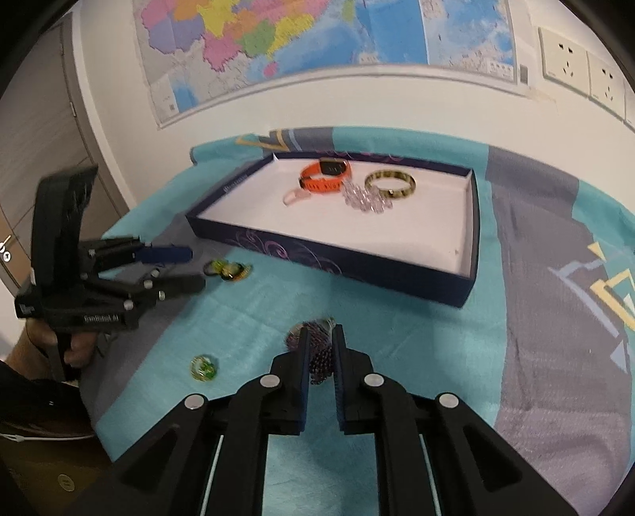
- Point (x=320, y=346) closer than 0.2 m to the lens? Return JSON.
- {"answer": true}
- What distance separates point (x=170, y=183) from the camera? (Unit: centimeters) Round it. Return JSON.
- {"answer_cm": 48}
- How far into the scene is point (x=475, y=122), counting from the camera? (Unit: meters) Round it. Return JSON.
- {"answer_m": 0.25}
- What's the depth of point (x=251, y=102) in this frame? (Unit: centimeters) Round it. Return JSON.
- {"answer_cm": 40}
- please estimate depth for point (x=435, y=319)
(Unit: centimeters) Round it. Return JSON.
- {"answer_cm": 15}
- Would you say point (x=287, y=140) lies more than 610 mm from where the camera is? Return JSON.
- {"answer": false}
